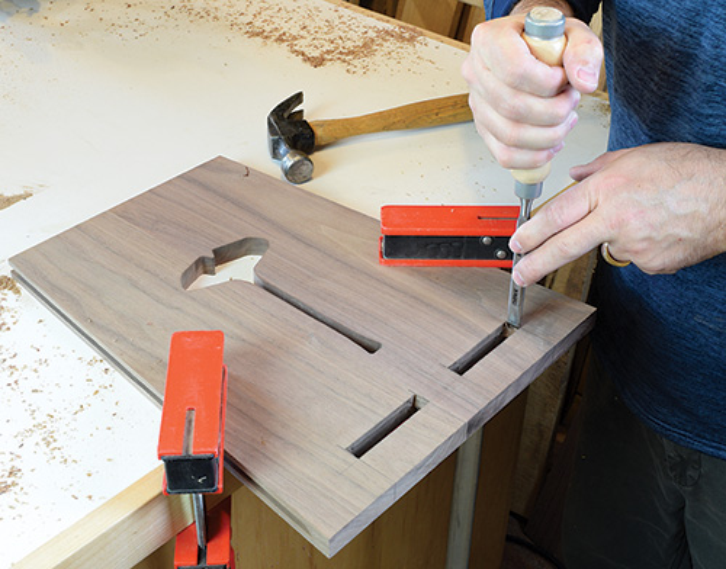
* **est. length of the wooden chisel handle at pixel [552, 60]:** 123 mm
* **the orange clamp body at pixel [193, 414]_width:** 42 mm
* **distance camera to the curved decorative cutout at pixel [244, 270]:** 1050 mm
